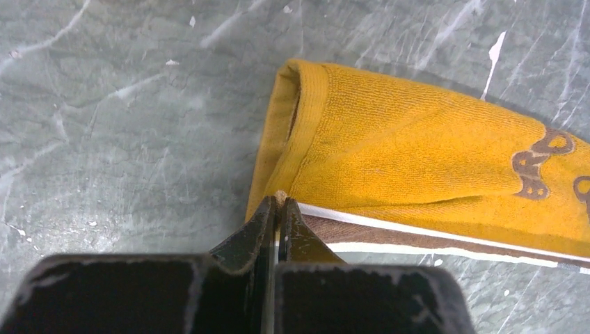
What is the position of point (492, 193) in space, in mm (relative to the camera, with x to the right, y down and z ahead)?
(151, 19, 227)

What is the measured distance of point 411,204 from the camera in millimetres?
203

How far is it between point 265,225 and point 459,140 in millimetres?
159

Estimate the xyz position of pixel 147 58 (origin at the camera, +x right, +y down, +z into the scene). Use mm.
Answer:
(-65, -49, 133)

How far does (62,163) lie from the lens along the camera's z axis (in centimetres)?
13.1

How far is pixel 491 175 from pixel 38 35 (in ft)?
0.897

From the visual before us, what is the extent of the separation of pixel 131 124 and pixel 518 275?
35.2 centimetres

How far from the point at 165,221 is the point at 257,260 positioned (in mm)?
97

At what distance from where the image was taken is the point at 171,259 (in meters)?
0.034

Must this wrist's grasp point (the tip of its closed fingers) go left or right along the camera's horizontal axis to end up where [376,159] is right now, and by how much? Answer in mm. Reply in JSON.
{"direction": "right", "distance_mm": 55}

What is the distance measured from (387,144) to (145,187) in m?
0.134

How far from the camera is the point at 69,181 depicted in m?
0.133

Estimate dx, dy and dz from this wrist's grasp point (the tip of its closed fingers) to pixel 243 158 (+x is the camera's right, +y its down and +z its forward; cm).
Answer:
(-2.1, -2.3, 1.1)

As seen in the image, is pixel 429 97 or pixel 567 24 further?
pixel 567 24

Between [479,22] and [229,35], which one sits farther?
[479,22]

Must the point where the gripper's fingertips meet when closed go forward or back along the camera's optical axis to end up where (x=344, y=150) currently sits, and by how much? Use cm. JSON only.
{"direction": "forward", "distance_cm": 1.9}

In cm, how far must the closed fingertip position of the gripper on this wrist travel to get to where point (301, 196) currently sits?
2.3

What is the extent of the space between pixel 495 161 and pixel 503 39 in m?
0.086

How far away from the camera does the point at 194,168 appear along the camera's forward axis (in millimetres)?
152

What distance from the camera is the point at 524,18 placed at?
0.688 ft

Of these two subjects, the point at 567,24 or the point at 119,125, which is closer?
the point at 119,125

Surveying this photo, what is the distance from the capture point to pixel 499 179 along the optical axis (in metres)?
0.225

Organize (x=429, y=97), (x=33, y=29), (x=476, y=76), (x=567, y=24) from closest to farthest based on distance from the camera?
(x=33, y=29), (x=429, y=97), (x=476, y=76), (x=567, y=24)

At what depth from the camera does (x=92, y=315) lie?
30mm

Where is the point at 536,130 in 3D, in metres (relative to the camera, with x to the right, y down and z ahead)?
(0.190, -0.030, 0.233)

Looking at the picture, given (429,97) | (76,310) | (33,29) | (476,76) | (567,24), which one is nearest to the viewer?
(76,310)

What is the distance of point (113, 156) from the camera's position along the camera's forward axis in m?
0.137
